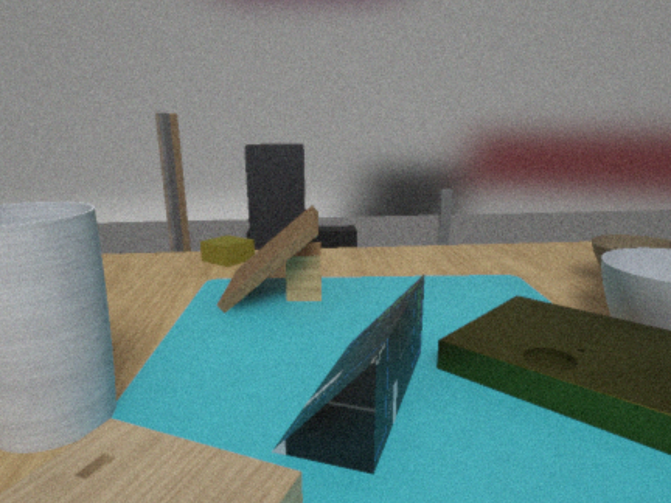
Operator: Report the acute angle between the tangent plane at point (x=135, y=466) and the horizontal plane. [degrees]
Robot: 0
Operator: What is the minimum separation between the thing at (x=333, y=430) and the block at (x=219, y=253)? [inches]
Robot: 10
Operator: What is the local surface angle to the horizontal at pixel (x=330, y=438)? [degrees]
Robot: 90
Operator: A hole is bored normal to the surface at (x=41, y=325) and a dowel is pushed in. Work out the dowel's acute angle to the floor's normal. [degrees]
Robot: 88
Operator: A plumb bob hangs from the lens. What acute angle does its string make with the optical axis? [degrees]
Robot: 76
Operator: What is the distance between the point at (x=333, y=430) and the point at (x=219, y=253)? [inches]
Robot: 15
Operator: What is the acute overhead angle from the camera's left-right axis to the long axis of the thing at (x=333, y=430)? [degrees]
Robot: 71
